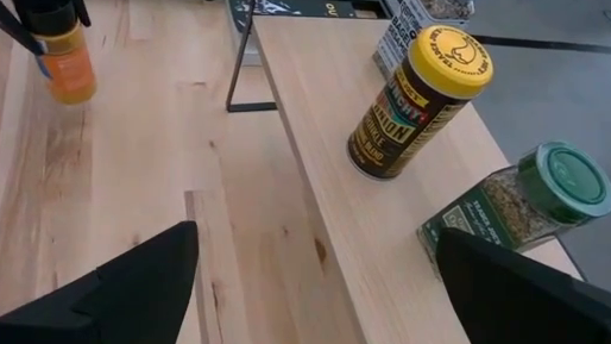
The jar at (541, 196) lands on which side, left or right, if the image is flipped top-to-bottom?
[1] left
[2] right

[2]

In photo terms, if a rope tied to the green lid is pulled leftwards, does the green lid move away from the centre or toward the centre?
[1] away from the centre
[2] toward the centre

[2]

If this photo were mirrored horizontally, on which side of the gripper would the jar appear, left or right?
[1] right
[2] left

[2]

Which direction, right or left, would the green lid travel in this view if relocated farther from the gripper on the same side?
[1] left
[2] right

[2]

